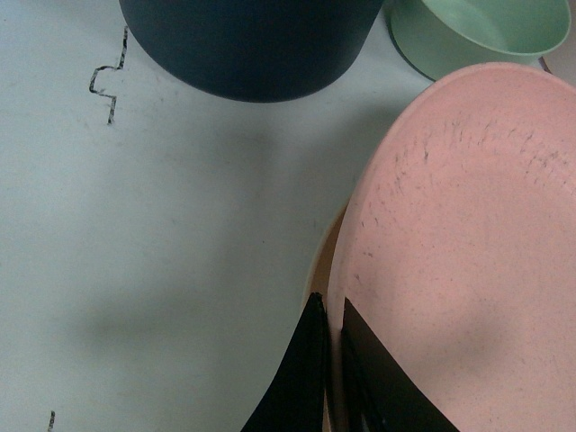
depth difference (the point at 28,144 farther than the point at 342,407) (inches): 4
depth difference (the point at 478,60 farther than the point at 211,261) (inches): 2
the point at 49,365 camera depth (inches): 6
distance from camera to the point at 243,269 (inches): 7
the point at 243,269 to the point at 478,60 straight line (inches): 8
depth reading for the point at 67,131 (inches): 7
